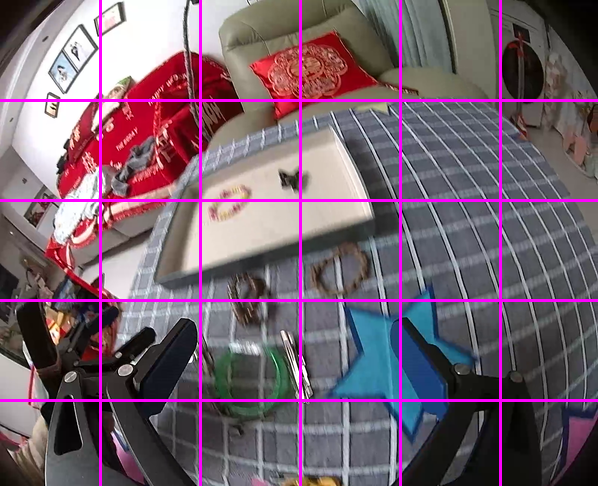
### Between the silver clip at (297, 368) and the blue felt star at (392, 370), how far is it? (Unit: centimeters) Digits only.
8.2

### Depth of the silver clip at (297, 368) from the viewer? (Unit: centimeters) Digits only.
18.4

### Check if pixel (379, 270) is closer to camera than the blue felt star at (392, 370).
no

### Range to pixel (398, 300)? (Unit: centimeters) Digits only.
18.9

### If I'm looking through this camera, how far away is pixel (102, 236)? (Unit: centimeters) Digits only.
131.9

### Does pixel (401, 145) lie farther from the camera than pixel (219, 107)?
no

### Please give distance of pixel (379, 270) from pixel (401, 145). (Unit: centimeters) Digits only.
21.4

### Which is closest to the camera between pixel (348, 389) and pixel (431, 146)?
pixel (348, 389)

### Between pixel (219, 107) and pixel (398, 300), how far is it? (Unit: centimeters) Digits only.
133.0

